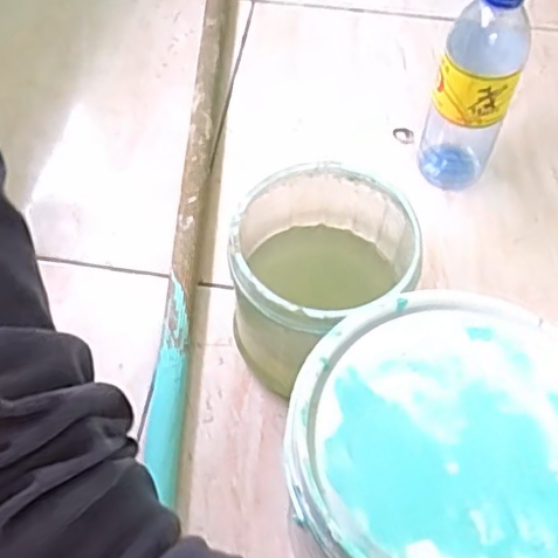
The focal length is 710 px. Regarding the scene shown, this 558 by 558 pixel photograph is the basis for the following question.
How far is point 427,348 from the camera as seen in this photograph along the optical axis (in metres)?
0.40

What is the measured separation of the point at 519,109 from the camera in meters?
0.75

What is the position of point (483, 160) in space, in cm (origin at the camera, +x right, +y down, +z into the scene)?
(20.1, -11.6, 69.9)

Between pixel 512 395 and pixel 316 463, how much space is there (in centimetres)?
11.4

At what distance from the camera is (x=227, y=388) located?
584 millimetres

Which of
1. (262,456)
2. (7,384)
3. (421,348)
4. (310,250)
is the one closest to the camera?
(7,384)

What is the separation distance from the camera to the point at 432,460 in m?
0.37

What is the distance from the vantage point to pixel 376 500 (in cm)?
35.5

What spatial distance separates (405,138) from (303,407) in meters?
0.44

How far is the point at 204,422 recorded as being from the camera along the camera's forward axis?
22.53 inches

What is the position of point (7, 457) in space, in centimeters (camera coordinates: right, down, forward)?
(-7.3, 4.8, 18.8)

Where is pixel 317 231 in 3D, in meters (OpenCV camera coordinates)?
(0.033, -0.042, 0.612)

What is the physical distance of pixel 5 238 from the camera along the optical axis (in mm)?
215

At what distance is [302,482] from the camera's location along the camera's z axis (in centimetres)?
35.8

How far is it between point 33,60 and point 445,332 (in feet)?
1.98

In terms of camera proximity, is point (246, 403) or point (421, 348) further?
point (246, 403)

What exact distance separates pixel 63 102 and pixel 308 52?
28.2 centimetres

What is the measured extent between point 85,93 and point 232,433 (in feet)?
1.36

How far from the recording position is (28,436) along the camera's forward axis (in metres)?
0.19

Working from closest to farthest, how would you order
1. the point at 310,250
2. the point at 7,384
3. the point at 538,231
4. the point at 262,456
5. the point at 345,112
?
1. the point at 7,384
2. the point at 262,456
3. the point at 310,250
4. the point at 538,231
5. the point at 345,112

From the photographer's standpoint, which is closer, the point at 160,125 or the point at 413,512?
the point at 413,512

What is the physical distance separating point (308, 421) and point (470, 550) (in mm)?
100
